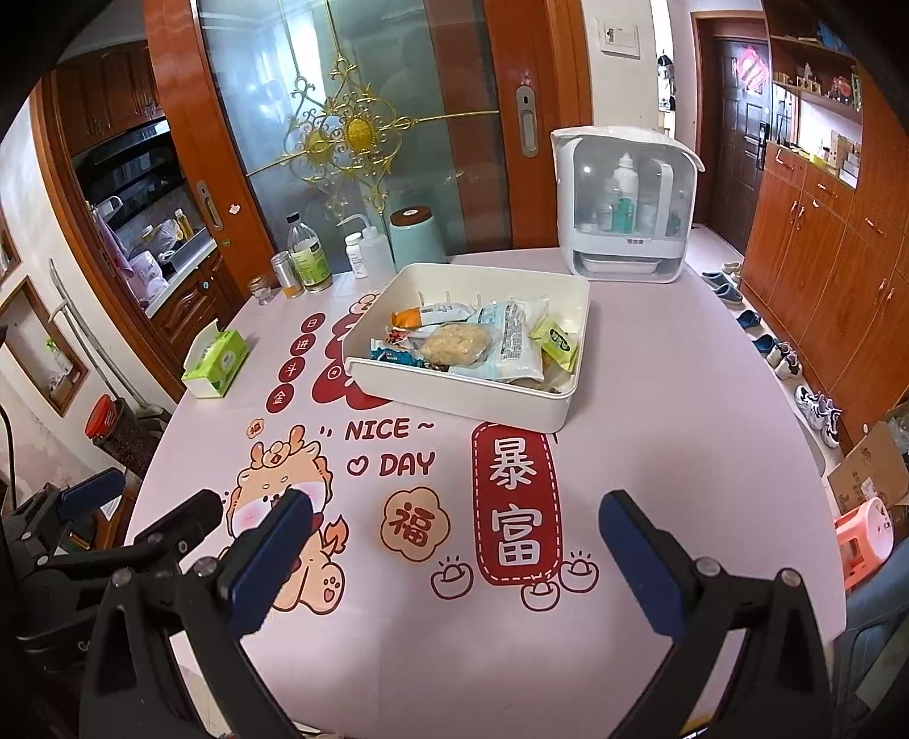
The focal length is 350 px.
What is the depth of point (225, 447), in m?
0.483
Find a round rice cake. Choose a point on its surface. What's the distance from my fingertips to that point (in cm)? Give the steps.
Where the fingertips would meet: pixel (458, 487), depth ≈ 12.9 cm
Round rice cake: pixel (456, 344), depth ≈ 44.7 cm
Ahead = object depth − fingertip depth = 44.7 − 12.9 = 31.8 cm
Right of the fingertips ≈ 0.0 cm
Down from the fingertips ≈ -9.8 cm
Straight-line distance = √(ahead² + right² + down²) = √(31.8² + 0.0² + (-9.8)²) = 33.3 cm
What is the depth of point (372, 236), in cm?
64.6
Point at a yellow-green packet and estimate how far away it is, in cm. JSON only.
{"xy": [556, 341], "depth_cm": 43.2}
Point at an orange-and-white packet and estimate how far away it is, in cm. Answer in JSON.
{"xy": [437, 314], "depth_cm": 51.5}
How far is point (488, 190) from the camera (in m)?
0.683
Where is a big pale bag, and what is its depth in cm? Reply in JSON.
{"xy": [513, 341], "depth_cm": 43.2}
